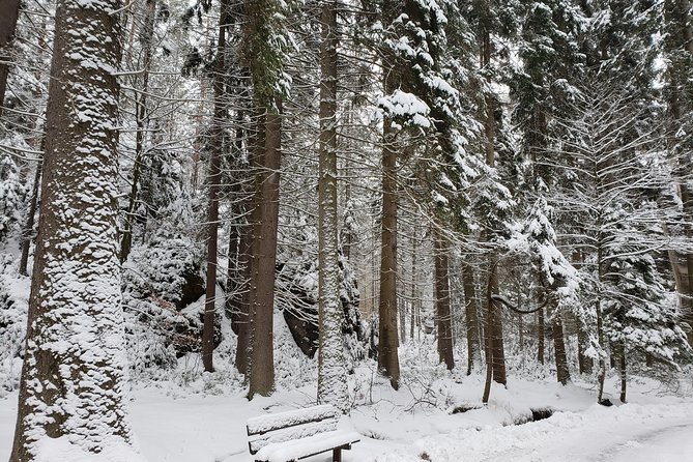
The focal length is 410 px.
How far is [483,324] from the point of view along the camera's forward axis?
60.0ft

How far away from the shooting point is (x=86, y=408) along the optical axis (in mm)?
4059

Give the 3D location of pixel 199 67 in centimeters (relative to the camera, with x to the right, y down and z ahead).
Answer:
(-452, -501, 1251)

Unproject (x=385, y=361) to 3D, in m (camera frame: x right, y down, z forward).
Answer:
(1.15, 3.80, 11.90)

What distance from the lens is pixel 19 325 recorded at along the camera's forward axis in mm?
12039

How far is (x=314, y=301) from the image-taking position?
657 inches

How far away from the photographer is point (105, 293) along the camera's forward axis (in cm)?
438

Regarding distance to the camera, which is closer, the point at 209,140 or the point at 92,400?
the point at 92,400

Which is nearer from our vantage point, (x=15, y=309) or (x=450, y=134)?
(x=450, y=134)

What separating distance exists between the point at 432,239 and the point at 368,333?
33.2 ft

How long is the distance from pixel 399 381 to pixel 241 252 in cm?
781

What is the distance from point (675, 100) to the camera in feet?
50.6

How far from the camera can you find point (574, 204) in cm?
1388

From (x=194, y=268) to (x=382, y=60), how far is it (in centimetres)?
1096

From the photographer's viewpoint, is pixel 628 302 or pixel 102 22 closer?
pixel 102 22

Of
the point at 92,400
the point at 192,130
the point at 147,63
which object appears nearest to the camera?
the point at 92,400

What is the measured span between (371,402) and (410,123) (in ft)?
21.7

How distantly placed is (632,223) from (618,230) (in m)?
1.04

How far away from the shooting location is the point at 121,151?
10234 mm

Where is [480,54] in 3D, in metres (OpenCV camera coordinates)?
(5.25, -6.94, 16.00)

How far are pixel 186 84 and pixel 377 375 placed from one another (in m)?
16.9

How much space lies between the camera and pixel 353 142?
1580 cm

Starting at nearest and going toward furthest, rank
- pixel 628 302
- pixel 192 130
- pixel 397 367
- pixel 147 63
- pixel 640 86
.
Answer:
pixel 147 63, pixel 397 367, pixel 628 302, pixel 640 86, pixel 192 130
